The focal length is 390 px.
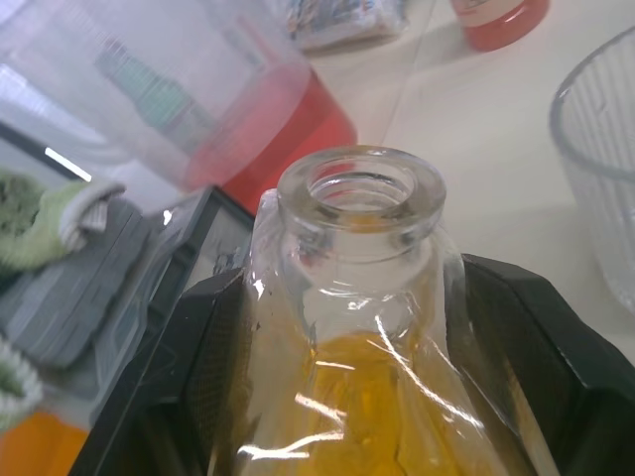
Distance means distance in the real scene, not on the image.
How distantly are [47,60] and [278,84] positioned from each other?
0.15 meters

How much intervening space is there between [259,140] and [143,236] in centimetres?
11.2

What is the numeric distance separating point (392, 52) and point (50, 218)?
0.35m

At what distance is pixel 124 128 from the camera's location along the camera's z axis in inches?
10.72

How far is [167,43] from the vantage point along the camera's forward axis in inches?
9.60

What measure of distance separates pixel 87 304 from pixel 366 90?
0.32 m

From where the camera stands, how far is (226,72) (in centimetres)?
26.9

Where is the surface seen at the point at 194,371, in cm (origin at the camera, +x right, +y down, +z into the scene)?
(-1.9, 2.1, 6.1)

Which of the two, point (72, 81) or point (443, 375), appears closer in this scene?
point (443, 375)

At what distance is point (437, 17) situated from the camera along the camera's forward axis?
1.285ft

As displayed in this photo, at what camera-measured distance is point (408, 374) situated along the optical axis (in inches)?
2.93

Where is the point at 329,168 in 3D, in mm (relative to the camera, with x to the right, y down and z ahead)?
(3, -17, 95)

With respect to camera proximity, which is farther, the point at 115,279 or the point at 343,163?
the point at 115,279

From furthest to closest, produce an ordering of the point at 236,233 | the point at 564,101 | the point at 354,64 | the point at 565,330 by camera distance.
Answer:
the point at 354,64
the point at 236,233
the point at 564,101
the point at 565,330

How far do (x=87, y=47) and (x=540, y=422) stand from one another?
283mm

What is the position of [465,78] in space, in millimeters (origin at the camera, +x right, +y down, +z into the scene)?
(118, -128, 309)

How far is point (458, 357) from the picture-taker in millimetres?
79

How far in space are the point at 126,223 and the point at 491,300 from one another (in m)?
0.27

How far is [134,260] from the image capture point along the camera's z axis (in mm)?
277

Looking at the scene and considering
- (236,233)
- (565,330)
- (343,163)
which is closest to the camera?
(565,330)

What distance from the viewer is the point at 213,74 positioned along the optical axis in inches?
10.43

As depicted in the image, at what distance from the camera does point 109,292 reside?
0.847ft

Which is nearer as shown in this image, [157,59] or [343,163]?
[343,163]
